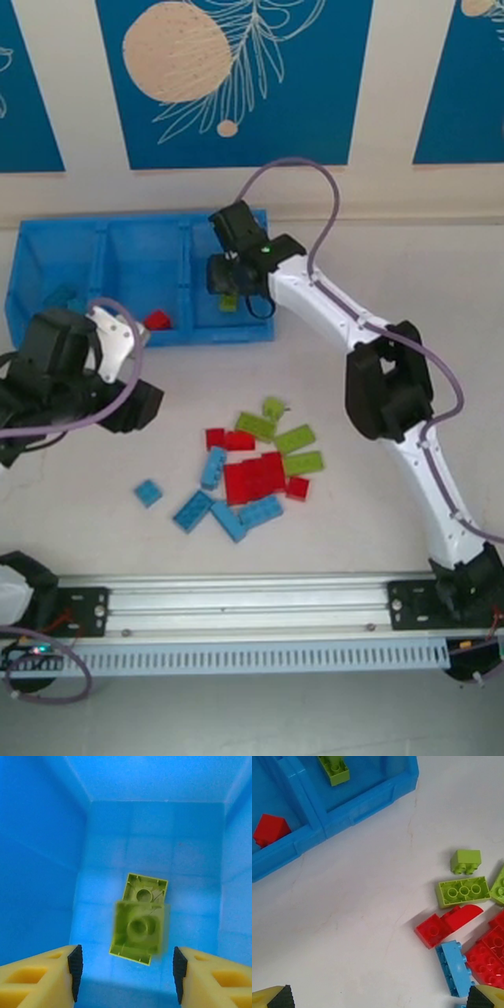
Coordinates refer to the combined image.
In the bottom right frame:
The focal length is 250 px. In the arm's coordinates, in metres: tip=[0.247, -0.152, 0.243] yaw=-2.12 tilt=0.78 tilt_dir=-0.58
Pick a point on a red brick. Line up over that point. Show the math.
Red brick: pixel (270, 829)
Going straight down, the gripper lands at: (374, 992)
Gap right in the image ≈ -0.138 m
Gap up in the image ≈ 0.208 m
Image right, in the arm's axes = (cos(yaw), sin(yaw)) = (cos(-2.12), sin(-2.12)) = (-0.522, -0.853)
Image up, in the arm's axes = (-sin(yaw), cos(yaw)) = (0.853, -0.522)
Move = gap right × image right + gap up × image up = -0.138 × (-0.522, -0.853) + 0.208 × (0.853, -0.522) = (0.249, 0.009) m
Goal = tip + move = (0.247, -0.152) + (0.249, 0.009) = (0.496, -0.143) m
Length of the move = √(0.249² + 0.009²) = 0.249 m
Lined up before moving (within 0.02 m)? 0.249 ≥ 0.02, so no
